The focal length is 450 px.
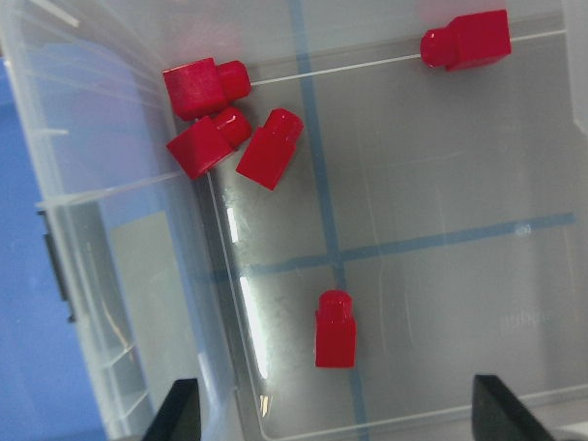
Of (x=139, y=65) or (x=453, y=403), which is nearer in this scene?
(x=139, y=65)

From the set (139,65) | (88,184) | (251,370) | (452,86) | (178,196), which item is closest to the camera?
(88,184)

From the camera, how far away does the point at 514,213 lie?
0.368 meters

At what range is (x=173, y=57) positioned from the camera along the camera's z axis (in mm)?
309

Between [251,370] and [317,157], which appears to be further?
[251,370]

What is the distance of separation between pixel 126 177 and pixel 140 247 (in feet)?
0.129

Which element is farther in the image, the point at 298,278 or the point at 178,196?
the point at 298,278

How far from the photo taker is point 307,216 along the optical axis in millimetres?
365

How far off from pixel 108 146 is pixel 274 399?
26.0 centimetres

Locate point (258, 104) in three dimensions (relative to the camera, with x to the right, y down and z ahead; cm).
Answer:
(-2.7, -9.0, 34.9)

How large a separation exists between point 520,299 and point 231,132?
0.910 feet

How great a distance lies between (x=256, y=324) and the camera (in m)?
0.378

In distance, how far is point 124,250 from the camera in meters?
0.233

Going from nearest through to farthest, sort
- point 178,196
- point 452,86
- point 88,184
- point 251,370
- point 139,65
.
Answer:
point 88,184 → point 139,65 → point 178,196 → point 452,86 → point 251,370

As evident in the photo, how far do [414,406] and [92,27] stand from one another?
372 mm

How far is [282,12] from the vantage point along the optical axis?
33.8cm

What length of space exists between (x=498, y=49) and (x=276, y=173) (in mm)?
181

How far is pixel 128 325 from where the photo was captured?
0.227 m

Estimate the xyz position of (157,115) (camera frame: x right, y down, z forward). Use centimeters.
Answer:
(-9.5, -7.3, 31.3)

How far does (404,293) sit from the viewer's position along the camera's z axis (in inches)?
14.83

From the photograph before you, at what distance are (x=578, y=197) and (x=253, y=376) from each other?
1.019ft

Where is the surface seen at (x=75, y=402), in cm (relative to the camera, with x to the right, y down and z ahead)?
(-18.9, 15.8, 38.7)

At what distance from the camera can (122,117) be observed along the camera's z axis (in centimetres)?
26.0
